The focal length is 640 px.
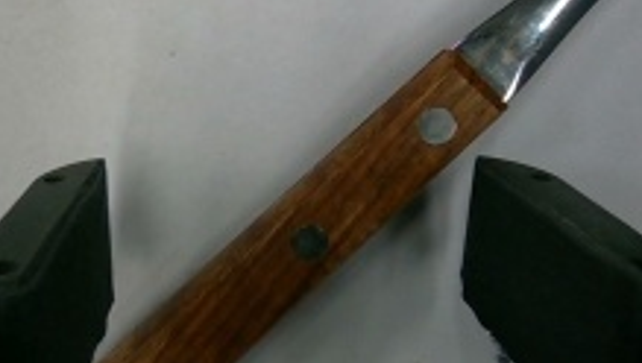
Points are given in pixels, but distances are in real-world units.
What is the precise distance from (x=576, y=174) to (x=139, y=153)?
0.248ft

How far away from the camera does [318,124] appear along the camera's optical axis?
0.109m

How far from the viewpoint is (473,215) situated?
96 millimetres

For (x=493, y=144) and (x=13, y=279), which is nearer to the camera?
(x=13, y=279)

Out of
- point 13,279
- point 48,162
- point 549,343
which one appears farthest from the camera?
point 48,162

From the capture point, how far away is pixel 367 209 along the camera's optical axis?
10.8 centimetres

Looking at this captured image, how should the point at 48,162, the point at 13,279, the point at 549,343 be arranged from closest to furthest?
the point at 13,279, the point at 549,343, the point at 48,162

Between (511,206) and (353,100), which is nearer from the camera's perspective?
(511,206)

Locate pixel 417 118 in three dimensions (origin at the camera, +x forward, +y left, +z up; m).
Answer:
(0.106, -0.015, 0.010)

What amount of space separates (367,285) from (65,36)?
68 mm

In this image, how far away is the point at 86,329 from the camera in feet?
0.253

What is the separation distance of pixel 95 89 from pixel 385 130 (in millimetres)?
50

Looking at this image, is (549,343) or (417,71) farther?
(417,71)

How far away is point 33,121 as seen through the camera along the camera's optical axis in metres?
0.104

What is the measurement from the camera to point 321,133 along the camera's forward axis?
0.360 ft

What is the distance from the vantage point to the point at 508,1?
0.110 meters

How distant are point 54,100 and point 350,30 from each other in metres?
0.052

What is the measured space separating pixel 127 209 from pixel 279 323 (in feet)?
0.112

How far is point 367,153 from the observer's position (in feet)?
0.349

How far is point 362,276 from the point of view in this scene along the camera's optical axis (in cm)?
11.5

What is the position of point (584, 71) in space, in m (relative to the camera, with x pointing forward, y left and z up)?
(0.114, -0.044, 0.019)

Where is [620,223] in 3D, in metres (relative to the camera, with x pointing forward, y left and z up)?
(0.081, -0.035, -0.005)

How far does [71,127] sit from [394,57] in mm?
57
